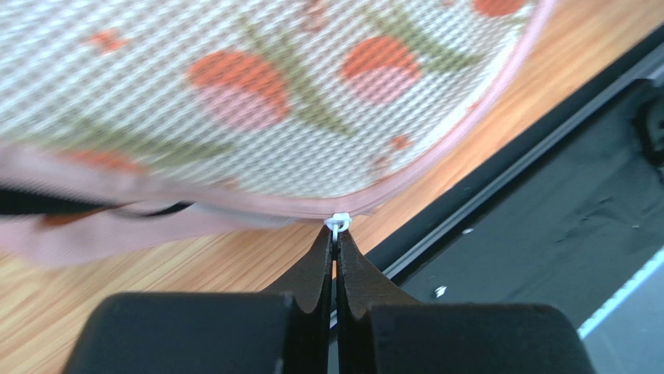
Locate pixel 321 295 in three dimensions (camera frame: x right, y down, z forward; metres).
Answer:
(-0.003, 0.024, 0.077)

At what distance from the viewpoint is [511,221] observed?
0.654ft

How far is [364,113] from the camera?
0.132 metres

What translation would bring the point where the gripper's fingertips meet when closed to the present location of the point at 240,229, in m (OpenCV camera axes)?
(-0.043, -0.001, 0.006)

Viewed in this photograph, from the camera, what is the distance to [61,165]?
0.102m

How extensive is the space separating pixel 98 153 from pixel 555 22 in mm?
230

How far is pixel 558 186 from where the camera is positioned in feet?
0.677

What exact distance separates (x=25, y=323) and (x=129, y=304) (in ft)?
0.506

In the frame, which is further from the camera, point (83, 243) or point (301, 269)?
point (83, 243)

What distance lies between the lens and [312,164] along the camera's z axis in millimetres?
128

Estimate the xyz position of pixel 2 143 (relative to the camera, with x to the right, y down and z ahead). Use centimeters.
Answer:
(-9.5, -1.3, 9.5)

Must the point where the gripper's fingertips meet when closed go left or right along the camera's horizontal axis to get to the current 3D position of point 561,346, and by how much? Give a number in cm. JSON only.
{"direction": "right", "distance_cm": 2.2}

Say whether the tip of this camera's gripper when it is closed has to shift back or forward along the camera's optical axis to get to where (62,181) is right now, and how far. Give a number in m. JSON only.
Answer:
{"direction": "back", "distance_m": 0.047}

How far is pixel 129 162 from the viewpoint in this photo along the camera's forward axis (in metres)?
0.110

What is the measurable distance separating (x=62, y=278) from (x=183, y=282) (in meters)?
0.047

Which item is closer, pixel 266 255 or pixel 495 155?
pixel 266 255

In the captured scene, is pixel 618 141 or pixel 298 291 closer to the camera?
pixel 298 291

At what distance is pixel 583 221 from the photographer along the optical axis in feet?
0.705

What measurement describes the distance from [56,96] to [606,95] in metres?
0.285

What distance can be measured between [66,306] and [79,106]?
89mm

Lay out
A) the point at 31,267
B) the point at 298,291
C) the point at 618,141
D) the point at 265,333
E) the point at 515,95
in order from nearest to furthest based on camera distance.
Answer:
the point at 265,333 < the point at 298,291 < the point at 31,267 < the point at 515,95 < the point at 618,141

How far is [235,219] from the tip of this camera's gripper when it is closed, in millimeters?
45

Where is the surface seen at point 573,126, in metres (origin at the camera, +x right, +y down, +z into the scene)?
(0.150, -0.040, 0.210)

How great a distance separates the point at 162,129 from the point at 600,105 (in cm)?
25.3

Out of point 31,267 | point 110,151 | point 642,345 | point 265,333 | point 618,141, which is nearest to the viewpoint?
point 265,333

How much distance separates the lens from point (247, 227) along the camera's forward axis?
156 mm

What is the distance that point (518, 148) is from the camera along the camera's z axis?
19.6 cm
